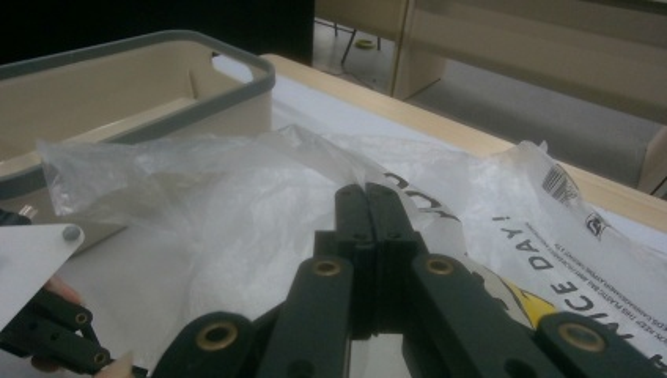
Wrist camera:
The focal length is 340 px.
Of pixel (608, 98) and pixel (372, 285), the camera is closer to pixel (372, 285).
Pixel (499, 109) appears at a camera distance of 195.7cm.
In terms of distance to the camera, between pixel (499, 205) and pixel (472, 150) the larger belongs to pixel (472, 150).
The camera is separated from pixel (158, 306) by 23.9cm.
Pixel (27, 44) sits 87.3cm from the camera.
The distance of pixel (27, 44) from pixel (372, 285) is about 118.8cm.
